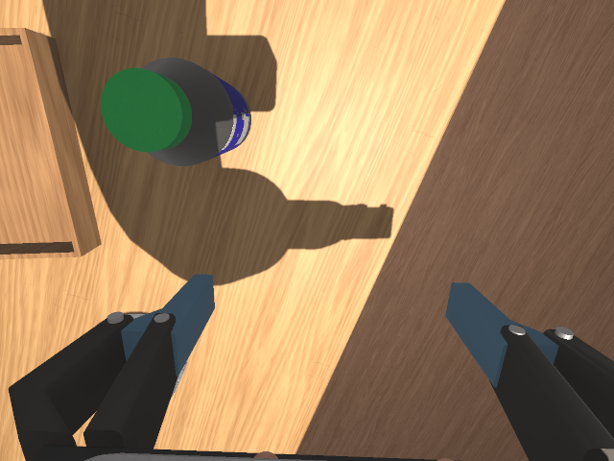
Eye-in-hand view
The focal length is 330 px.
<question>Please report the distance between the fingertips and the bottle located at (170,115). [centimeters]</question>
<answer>The gap from the gripper tips to the bottle located at (170,115) is around 9.8 centimeters.</answer>
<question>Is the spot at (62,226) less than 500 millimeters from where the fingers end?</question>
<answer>Yes</answer>
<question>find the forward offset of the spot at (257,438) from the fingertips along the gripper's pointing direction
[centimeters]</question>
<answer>The approach-axis offset between the TCP and the spot at (257,438) is 13.3 centimeters.</answer>
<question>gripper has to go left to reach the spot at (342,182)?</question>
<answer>No</answer>
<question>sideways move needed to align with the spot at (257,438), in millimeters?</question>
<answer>The off-center distance of the spot at (257,438) from the gripper centerline is 65 millimeters to the left.</answer>
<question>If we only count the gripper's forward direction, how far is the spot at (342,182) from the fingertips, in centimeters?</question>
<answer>The fingertips would draw even with the spot at (342,182) after a forward move of 14.0 centimeters.</answer>
